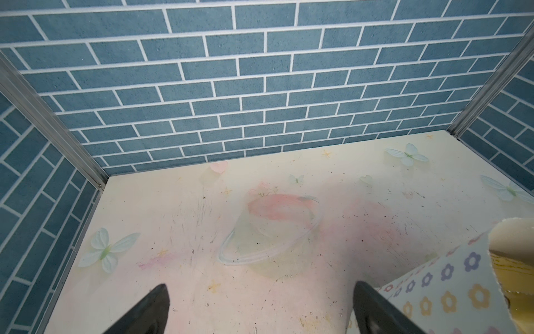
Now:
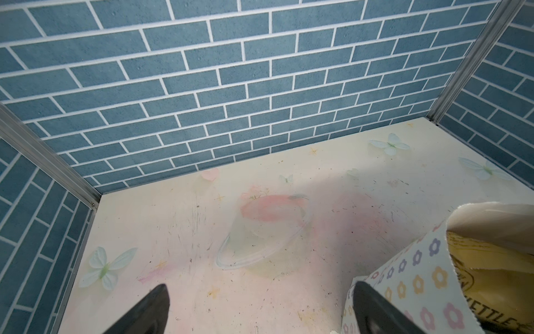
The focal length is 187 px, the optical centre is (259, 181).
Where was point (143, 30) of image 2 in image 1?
[167, 10]
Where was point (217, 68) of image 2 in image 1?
[237, 58]
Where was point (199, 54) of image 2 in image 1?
[220, 41]
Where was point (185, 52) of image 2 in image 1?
[206, 37]
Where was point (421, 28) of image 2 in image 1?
[453, 35]
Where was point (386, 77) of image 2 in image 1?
[410, 84]
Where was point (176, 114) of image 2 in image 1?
[191, 102]
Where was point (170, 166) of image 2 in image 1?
[179, 154]
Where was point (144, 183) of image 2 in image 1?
[152, 169]
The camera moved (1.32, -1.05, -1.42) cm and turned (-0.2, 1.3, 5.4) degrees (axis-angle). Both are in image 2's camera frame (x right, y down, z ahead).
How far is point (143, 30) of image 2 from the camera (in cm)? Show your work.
Match in image 1: (167, 10)
Lens distortion: small, but non-square pixels can throw off triangulation
Estimated depth ~ 35.0 cm
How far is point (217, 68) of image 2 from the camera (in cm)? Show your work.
Match in image 1: (237, 58)
Lens distortion: small, but non-square pixels can throw off triangulation
Estimated depth ~ 42.5 cm
